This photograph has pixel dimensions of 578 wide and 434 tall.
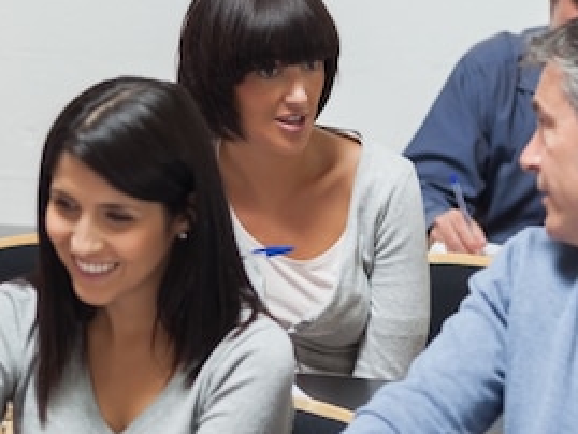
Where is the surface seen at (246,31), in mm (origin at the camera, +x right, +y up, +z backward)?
(-63, 274, -2622)

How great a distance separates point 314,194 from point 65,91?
157 centimetres

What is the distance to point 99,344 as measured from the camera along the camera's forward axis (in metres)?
1.93

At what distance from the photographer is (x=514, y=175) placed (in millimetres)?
3567

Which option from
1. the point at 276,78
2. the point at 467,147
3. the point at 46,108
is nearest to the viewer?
the point at 276,78

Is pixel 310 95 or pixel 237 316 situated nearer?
pixel 237 316

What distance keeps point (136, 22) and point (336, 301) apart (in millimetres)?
1604

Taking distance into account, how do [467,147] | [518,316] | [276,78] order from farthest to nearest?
1. [467,147]
2. [276,78]
3. [518,316]

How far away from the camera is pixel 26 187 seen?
4224 mm

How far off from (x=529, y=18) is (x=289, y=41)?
1399 millimetres

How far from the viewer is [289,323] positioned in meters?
2.69

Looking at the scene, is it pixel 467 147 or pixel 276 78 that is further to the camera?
pixel 467 147

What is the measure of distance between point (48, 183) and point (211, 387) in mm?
276

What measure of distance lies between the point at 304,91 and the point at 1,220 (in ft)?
5.82

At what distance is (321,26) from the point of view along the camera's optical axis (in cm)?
266

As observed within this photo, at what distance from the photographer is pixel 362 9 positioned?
3985mm

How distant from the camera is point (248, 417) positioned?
1.84 meters

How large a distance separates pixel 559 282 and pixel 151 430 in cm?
46

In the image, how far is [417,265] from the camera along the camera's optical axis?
107 inches

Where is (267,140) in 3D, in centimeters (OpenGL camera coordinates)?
(-3, 12, -269)

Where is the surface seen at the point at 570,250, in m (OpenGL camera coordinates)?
(0.29, -0.03, -1.82)

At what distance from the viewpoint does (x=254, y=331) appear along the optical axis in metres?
1.90

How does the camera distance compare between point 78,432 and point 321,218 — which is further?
point 321,218
